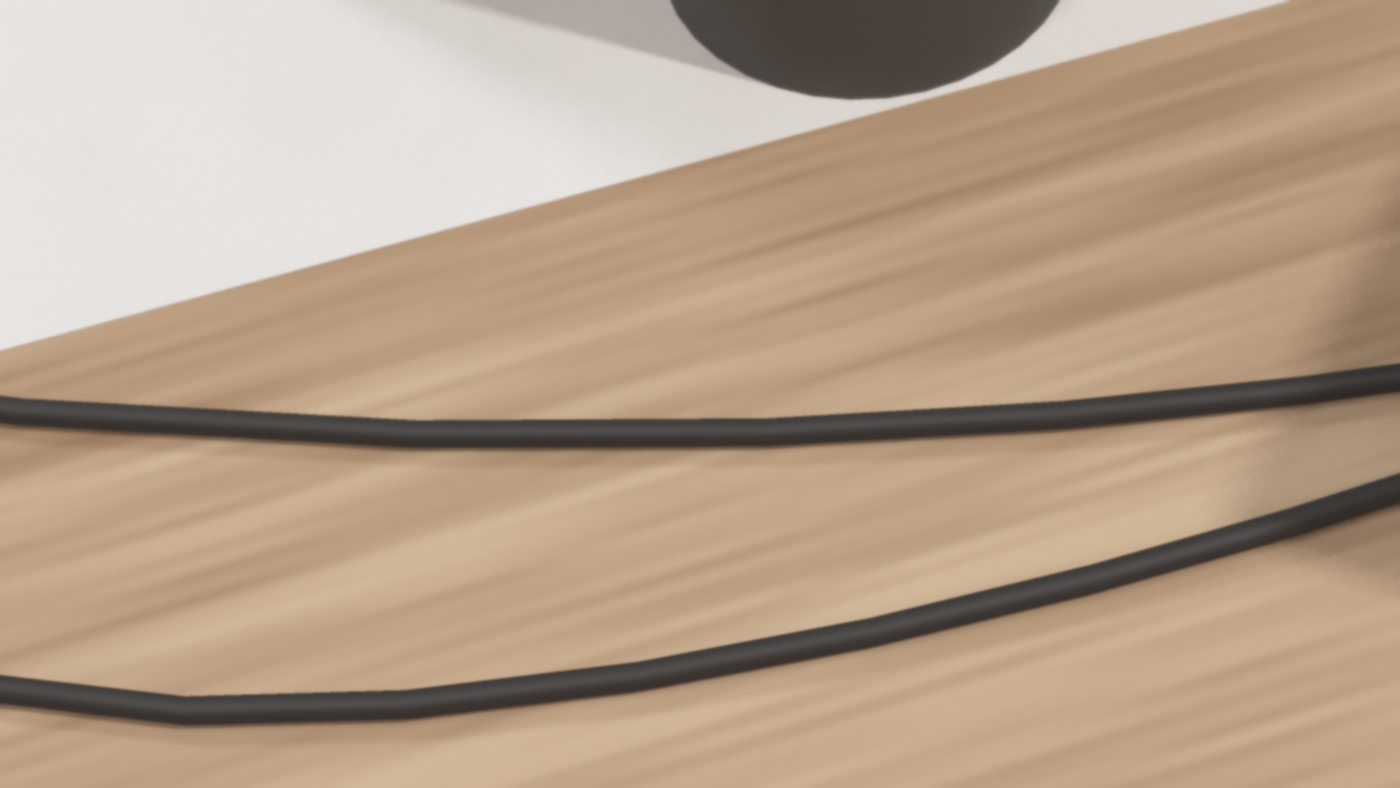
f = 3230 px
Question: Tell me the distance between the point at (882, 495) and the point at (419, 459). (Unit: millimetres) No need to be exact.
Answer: Close to 60 millimetres.

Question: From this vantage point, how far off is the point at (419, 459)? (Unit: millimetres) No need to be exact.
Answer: Roughly 418 millimetres.

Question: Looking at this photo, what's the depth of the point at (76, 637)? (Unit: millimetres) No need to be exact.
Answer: The depth is 407 millimetres.

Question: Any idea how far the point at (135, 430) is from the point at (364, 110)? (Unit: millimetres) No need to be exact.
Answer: It's about 61 millimetres.

